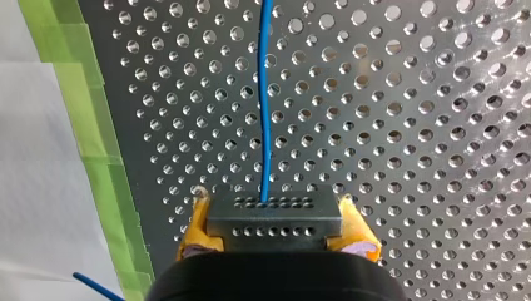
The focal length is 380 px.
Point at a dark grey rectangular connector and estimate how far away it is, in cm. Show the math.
Position in the image: (288, 223)
Edges: (206, 222), (340, 217)
Apparent size = √((340 - 206)² + (222 - 217)²) = 134 px
Real size ≈ 4.0 cm
Distance = focal length · real size / apparent size = 380 · 4.0 / 134 = 11.3 cm
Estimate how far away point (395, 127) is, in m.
0.260
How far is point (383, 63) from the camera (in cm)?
24.4
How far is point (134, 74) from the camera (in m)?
0.286
